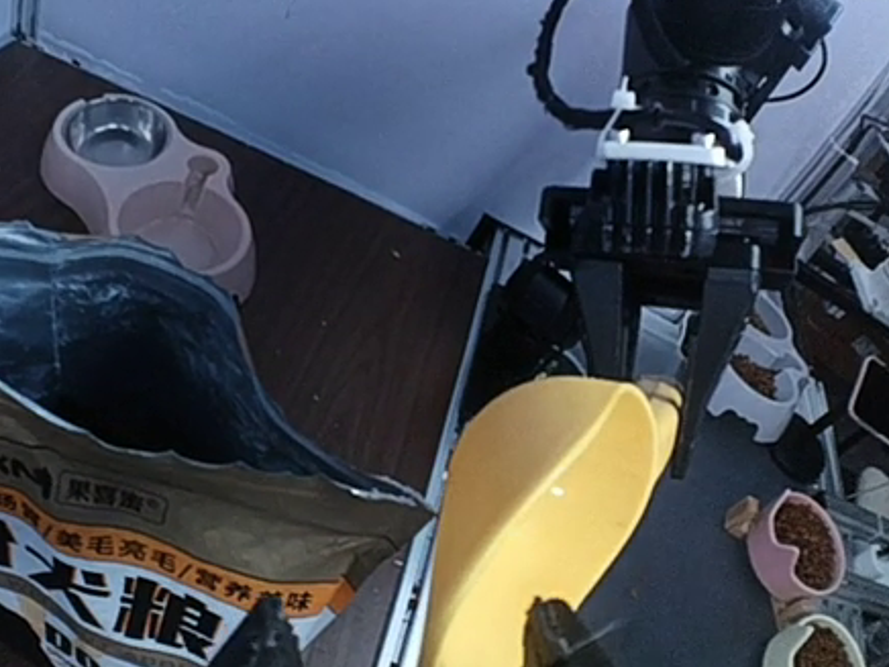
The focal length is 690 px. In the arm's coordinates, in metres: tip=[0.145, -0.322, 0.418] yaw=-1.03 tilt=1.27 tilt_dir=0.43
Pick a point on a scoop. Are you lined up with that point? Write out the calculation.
Scoop: pixel (557, 464)
Spot straight below the gripper: below the image
Gap right in the image ≈ 0.031 m
Gap up in the image ≈ 0.038 m
Image right, in the arm's axes = (cos(yaw), sin(yaw)) = (cos(-1.03), sin(-1.03)) = (0.515, -0.857)
Image up, in the arm's axes = (-sin(yaw), cos(yaw)) = (0.857, 0.515)
Move = gap right × image right + gap up × image up = 0.031 × (0.515, -0.857) + 0.038 × (0.857, 0.515) = (0.049, -0.007) m
New position = tip + move = (0.145, -0.322) + (0.049, -0.007) = (0.194, -0.329) m
Distance to move = √(0.049² + (-0.007)²) = 0.049 m
Lined up (within 0.02 m)? 0.049 ≥ 0.02, so no
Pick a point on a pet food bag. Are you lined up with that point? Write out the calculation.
Pet food bag: pixel (117, 488)
Spot straight below the gripper: below the image
Gap right in the image ≈ -0.062 m
Gap up in the image ≈ 0.074 m
Image right, in the arm's axes = (cos(yaw), sin(yaw)) = (cos(-1.03), sin(-1.03)) = (0.515, -0.857)
Image up, in the arm's axes = (-sin(yaw), cos(yaw)) = (0.857, 0.515)
Move = gap right × image right + gap up × image up = -0.062 × (0.515, -0.857) + 0.074 × (0.857, 0.515) = (0.031, 0.091) m
New position = tip + move = (0.145, -0.322) + (0.031, 0.091) = (0.176, -0.231) m
Distance to move = √(0.031² + 0.091²) = 0.096 m
Lined up (within 0.02 m)? 0.096 ≥ 0.02, so no
